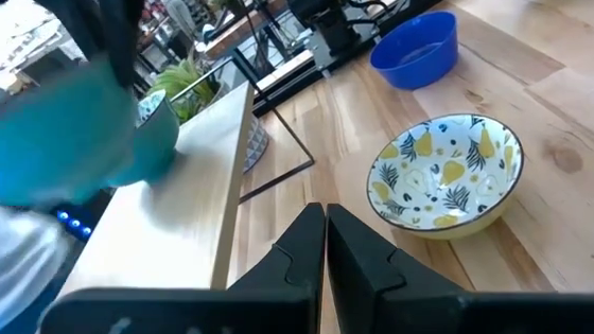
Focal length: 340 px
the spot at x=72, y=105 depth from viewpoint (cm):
19.1
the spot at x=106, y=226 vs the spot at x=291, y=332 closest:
spot at x=291, y=332
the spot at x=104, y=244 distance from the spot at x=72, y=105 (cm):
18.1
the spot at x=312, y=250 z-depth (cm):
7.2
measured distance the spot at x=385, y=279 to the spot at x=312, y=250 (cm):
1.6
